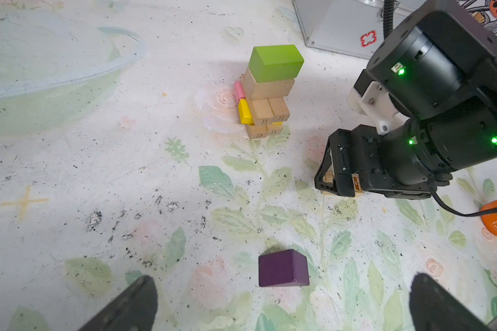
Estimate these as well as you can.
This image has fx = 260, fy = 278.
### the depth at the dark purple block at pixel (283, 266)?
27 centimetres, roughly.

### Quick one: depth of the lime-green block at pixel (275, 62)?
The lime-green block at pixel (275, 62) sits about 31 centimetres away.

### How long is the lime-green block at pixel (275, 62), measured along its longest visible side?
It's about 7 centimetres long.

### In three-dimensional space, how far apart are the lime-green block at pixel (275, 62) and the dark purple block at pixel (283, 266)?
It's about 21 centimetres.

